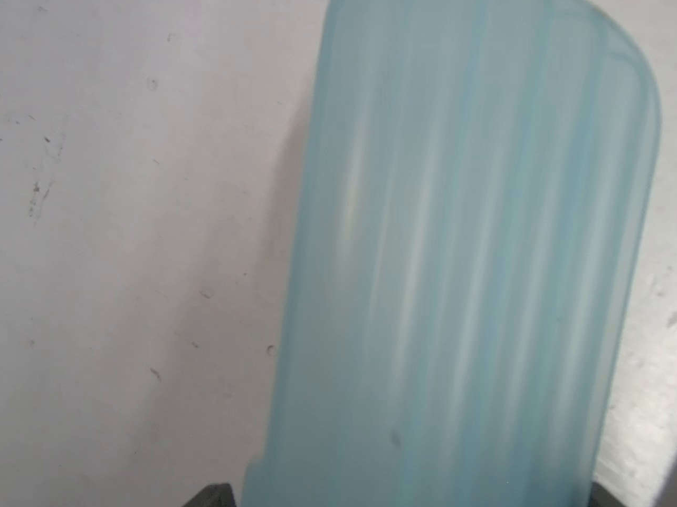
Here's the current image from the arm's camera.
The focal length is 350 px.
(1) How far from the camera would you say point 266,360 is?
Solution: Around 120 mm
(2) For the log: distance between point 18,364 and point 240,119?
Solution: Around 135 mm
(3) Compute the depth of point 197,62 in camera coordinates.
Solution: Around 131 mm
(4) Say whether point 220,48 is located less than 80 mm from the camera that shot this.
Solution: No
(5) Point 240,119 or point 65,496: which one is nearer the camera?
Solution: Point 240,119
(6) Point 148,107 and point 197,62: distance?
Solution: Around 24 mm
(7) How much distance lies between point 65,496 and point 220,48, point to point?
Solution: Around 173 mm
